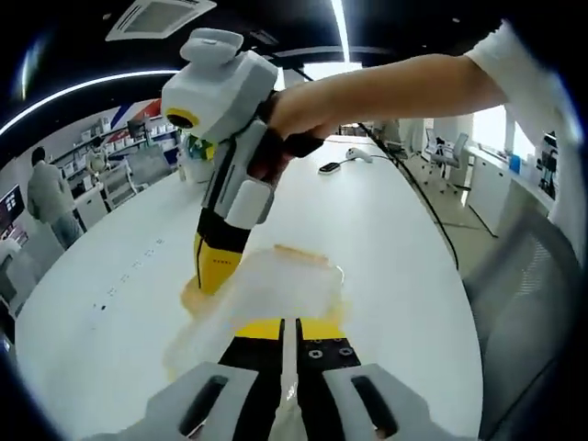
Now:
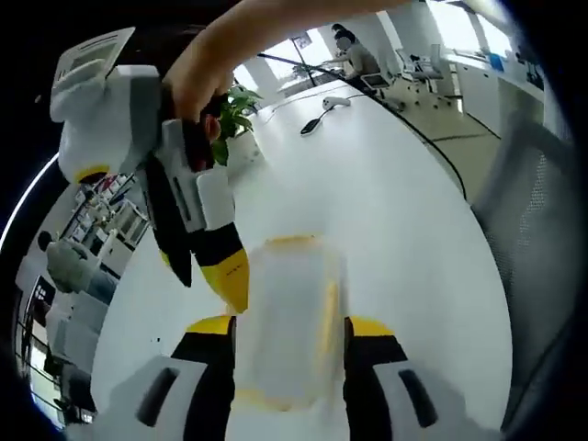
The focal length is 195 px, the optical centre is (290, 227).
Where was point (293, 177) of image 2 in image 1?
[301, 205]
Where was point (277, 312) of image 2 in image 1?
hidden
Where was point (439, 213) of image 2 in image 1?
[435, 277]
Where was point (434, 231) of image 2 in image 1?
[427, 292]
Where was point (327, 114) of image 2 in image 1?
[347, 163]
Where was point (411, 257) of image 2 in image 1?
[403, 309]
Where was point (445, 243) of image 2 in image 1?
[436, 304]
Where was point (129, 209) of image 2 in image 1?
[122, 172]
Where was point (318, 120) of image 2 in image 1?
[338, 165]
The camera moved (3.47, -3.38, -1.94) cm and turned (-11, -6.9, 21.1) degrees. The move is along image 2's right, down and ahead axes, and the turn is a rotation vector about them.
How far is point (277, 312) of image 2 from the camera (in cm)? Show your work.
Same point in image 1: hidden, so can't triangulate
Depth ≈ 24.7 cm
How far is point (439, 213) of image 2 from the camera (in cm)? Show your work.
Same point in image 1: (435, 277)
Lens distortion: too large to triangulate
Depth ≈ 22.3 cm
